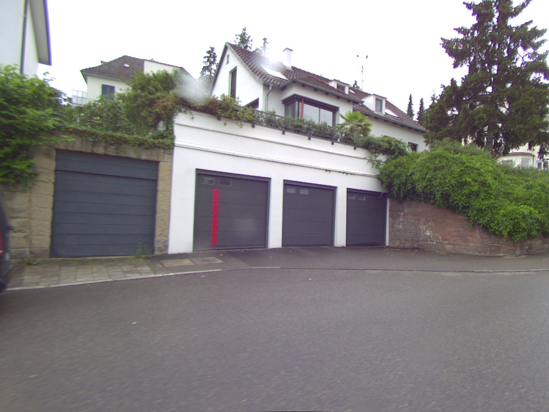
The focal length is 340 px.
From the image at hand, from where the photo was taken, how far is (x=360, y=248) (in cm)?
1204

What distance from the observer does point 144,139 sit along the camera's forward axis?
9.94m

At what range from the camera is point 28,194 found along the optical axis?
8.68 m

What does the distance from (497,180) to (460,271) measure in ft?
20.7

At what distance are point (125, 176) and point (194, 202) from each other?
2056mm

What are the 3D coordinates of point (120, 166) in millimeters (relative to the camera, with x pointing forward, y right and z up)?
(9853, -4327, 1070)

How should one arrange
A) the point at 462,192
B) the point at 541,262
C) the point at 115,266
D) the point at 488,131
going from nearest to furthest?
1. the point at 115,266
2. the point at 541,262
3. the point at 462,192
4. the point at 488,131

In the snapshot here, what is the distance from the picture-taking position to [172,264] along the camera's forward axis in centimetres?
841

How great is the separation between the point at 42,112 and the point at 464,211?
42.6 feet

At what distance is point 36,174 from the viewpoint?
8.74 metres

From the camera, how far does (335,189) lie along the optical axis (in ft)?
45.1

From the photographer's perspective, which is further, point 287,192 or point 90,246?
point 287,192

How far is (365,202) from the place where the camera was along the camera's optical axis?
14829mm

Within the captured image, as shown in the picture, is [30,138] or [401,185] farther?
[401,185]

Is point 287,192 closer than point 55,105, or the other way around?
point 55,105

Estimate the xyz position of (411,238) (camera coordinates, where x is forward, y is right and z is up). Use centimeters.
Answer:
(1410, 586, -134)

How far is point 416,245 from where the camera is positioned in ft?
44.0

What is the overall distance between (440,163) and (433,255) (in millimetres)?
3885

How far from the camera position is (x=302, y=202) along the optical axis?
13.0 metres

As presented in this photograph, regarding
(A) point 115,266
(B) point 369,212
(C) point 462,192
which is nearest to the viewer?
(A) point 115,266

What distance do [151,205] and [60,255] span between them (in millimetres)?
2551

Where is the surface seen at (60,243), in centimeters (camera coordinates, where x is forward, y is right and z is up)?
(923, -558, -95)

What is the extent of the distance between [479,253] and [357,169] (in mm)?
5706
